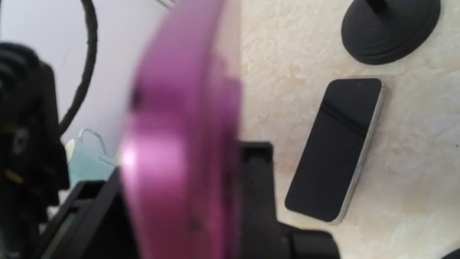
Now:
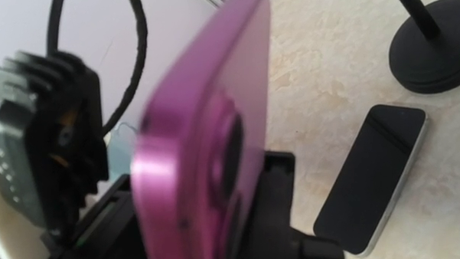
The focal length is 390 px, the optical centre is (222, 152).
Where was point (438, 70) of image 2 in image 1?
[389, 40]
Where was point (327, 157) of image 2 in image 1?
[291, 136]
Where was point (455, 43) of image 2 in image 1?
[402, 14]
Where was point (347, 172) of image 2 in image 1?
[311, 146]
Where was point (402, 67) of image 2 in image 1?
[355, 42]
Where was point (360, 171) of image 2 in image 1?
[325, 143]
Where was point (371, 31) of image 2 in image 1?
[322, 14]
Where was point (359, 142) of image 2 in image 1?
[320, 117]
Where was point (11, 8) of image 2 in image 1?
out of view
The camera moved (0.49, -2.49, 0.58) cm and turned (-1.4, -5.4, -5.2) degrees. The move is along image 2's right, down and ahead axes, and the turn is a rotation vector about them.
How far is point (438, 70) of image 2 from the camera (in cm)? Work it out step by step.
In image 1: (389, 40)
Lens distortion: too large to triangulate
Depth ≈ 32.9 cm
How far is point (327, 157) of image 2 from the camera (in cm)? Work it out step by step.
In image 1: (291, 136)
Lens distortion: small
With the camera's turn undone = (291, 136) rotated by (1.4, 5.4, 5.2) degrees = (331, 134)
Disparity in y = 134 - 157 = -23 px
Pixels from centre = 134 - 152 = -18 px
Depth = (focal length * move down - pixels from centre * move ahead) / disparity = (390 * (-2.49) - (-18) * 0.58) / (-23) = (-971.1 - (-10.44)) / (-23) = -960.66 / (-23) = 41.8 cm
